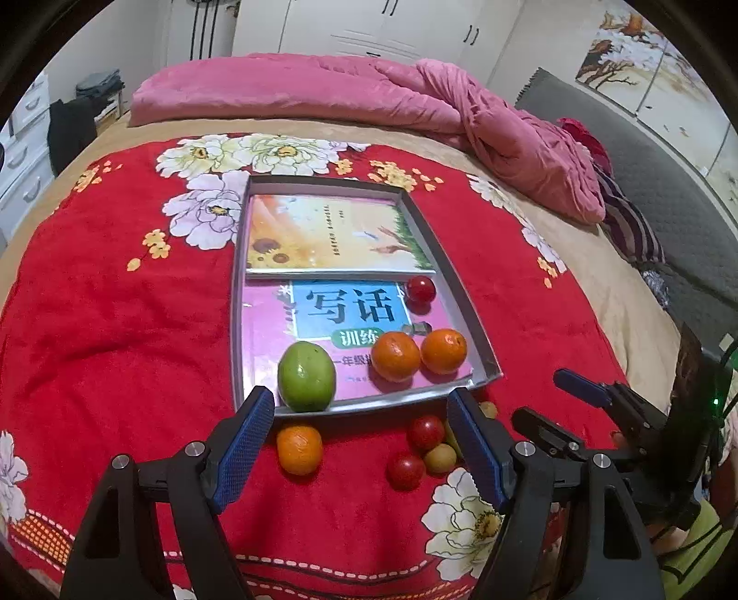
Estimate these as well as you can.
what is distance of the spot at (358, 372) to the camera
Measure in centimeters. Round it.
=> approx. 24 centimeters
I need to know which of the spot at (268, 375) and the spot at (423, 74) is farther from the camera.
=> the spot at (423, 74)
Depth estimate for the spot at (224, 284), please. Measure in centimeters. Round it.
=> approx. 25 centimeters
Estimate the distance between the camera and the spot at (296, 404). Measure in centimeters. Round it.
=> approx. 18 centimeters
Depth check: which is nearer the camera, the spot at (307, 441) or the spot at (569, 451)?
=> the spot at (569, 451)
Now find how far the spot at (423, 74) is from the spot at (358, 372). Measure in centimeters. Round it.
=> approx. 110 centimeters
